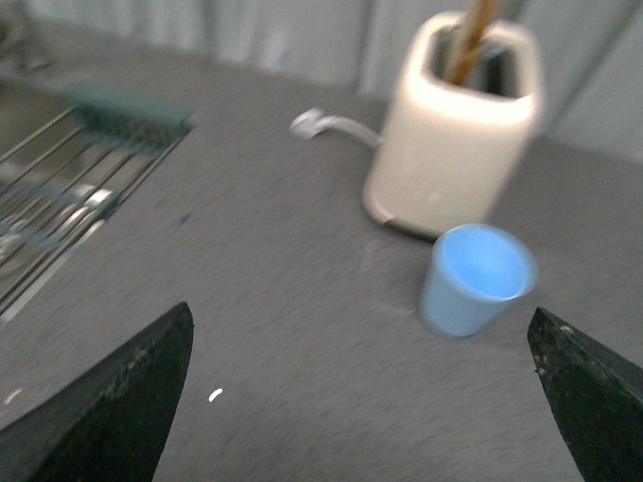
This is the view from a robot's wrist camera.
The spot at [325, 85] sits six hundred seventy-five millimetres from the camera.
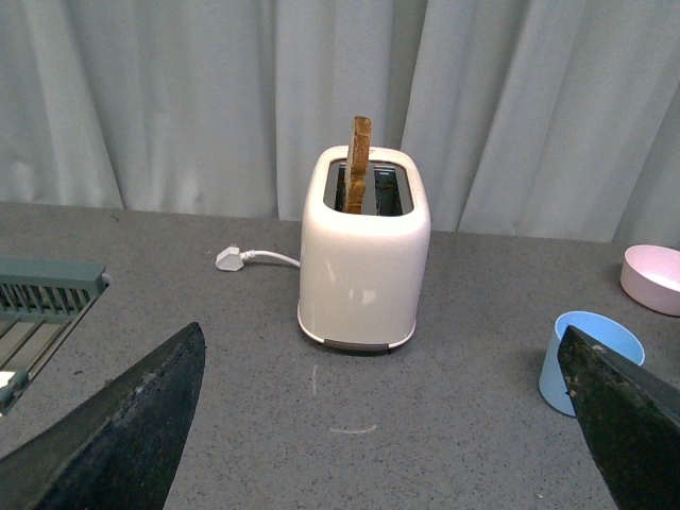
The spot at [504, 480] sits three hundred sixty-four millimetres from the camera.
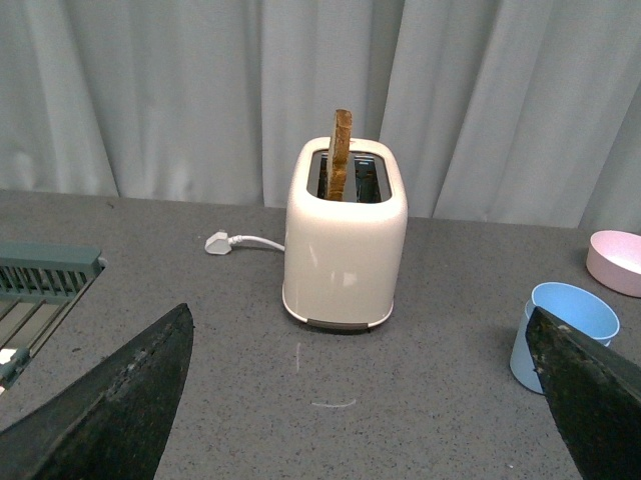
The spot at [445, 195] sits six hundred ninety-one millimetres from the camera.
